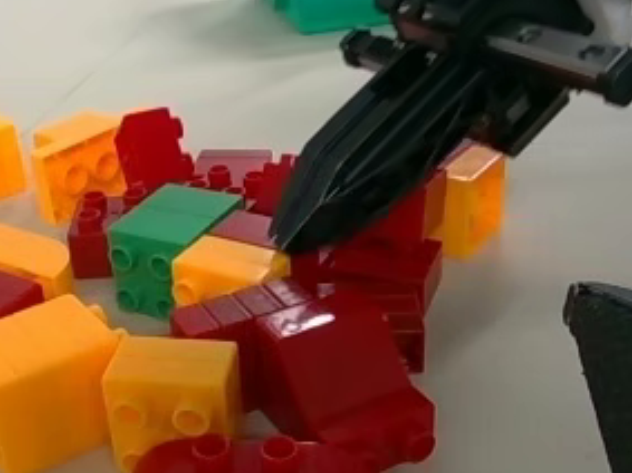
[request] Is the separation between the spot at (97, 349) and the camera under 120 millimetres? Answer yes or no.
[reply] No.
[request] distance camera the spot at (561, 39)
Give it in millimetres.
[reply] About 243 millimetres.
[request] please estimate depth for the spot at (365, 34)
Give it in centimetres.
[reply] About 29.5 centimetres.
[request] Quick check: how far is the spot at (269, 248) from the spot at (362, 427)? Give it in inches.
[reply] About 2.8 inches.
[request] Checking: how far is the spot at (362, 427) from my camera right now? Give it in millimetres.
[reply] About 209 millimetres.
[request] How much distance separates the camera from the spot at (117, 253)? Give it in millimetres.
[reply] About 283 millimetres.
